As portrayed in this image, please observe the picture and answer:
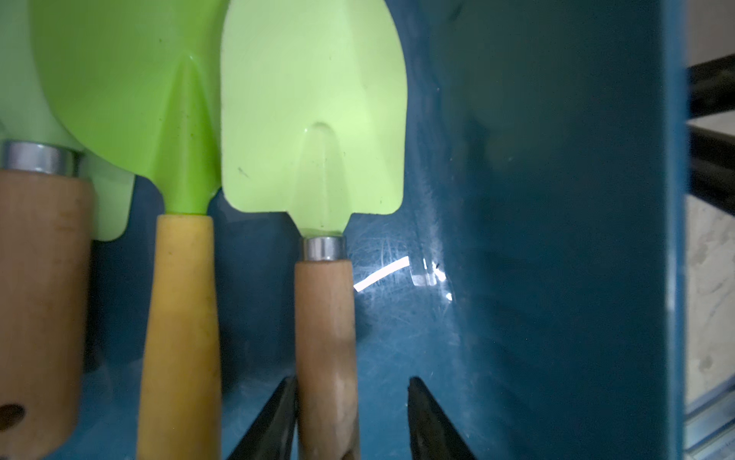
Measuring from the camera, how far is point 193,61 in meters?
0.087

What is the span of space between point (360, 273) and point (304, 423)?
2.20 inches

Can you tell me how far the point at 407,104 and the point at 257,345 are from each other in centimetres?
11.9

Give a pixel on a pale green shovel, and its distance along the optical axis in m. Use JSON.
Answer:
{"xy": [313, 119], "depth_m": 0.093}

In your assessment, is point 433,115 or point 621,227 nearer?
point 621,227

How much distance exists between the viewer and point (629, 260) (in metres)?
0.069

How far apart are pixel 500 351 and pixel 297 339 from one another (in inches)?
3.81

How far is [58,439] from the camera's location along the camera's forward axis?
0.078 m

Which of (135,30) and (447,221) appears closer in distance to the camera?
(135,30)

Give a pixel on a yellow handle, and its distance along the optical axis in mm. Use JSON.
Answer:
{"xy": [182, 330], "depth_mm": 83}

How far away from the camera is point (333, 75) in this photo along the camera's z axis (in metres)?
0.093

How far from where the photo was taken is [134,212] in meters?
0.096

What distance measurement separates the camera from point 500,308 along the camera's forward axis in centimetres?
11.5

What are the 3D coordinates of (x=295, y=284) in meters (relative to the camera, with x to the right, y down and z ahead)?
(-0.023, 0.022, 0.097)

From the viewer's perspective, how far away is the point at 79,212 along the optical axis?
0.258 ft

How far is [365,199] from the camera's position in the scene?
10.7 centimetres

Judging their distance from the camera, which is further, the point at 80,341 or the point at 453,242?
the point at 453,242

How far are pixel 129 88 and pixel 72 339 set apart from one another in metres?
0.077

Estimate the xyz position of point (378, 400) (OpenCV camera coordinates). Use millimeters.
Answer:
(12, 87, 135)
